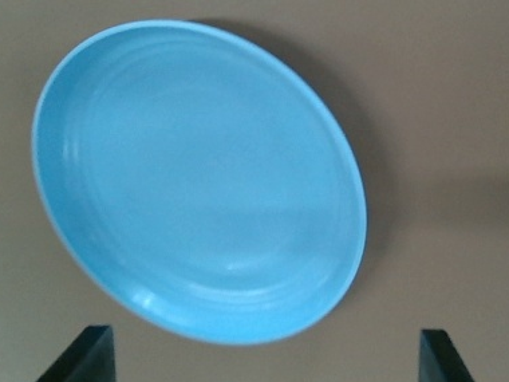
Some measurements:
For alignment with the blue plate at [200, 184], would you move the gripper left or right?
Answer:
left
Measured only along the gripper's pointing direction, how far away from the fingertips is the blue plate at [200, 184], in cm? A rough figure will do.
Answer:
14
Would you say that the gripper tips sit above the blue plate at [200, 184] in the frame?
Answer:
no
